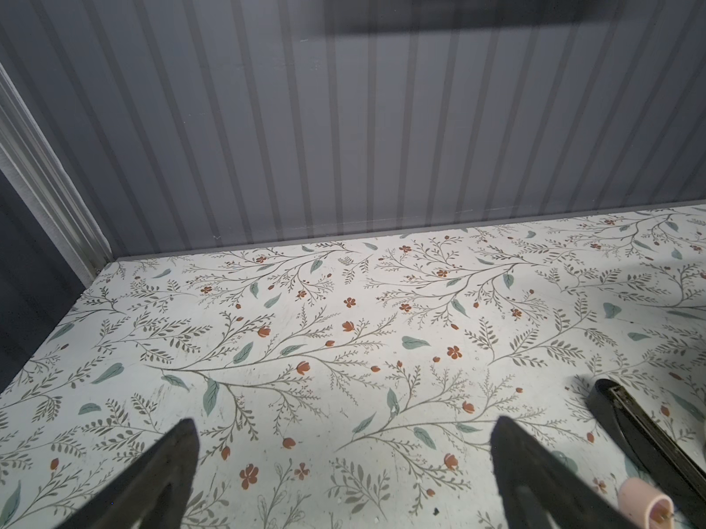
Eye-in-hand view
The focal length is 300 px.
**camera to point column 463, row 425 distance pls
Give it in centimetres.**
28.3 centimetres

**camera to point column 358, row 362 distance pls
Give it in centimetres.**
33.5 centimetres

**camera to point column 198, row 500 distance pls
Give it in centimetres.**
24.0 centimetres

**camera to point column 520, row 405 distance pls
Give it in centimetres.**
29.5 centimetres

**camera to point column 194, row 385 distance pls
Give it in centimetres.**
31.7 centimetres

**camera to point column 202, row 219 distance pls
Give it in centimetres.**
51.6 centimetres

